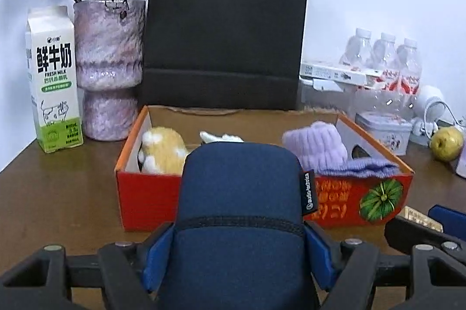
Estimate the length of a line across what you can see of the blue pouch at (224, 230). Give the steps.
True size ≈ 5.7 cm
Endpoints: (172, 232), (304, 228)
Size in pixels = sqrt((304 - 172)^2 + (232 - 228)^2) = 132 px
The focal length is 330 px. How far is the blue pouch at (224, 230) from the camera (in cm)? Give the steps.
Distance from the camera = focal length * true size / size in pixels = 330 * 5.7 / 132 = 14.2 cm
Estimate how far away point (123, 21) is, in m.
0.458
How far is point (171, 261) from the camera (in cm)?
12.5
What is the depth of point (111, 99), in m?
0.508
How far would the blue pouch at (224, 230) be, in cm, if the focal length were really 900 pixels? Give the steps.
Distance from the camera = focal length * true size / size in pixels = 900 * 5.7 / 132 = 38.9 cm
